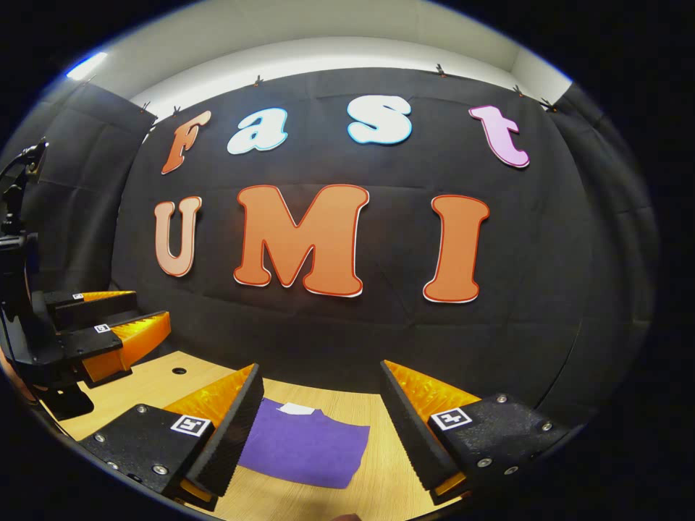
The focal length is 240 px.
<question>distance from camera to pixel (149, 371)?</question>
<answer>It's 46.0 centimeters away.</answer>
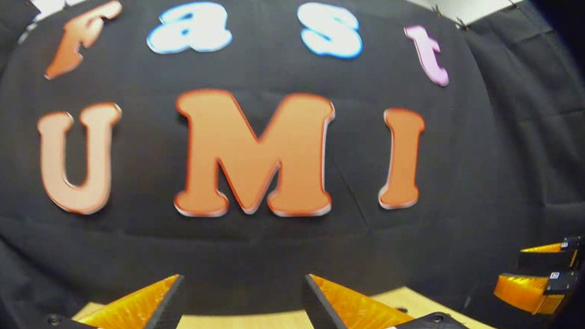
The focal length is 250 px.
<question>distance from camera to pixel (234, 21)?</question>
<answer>It's 56.8 centimeters away.</answer>
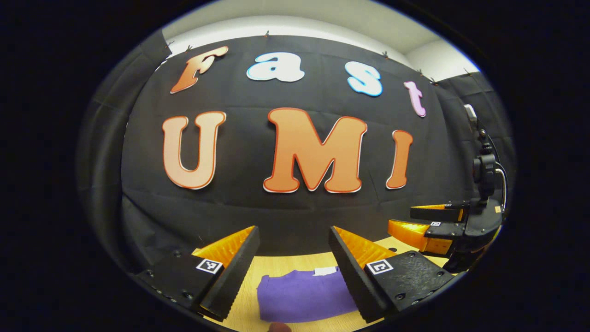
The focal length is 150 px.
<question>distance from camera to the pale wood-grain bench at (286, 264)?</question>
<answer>It's 52.5 centimeters away.</answer>
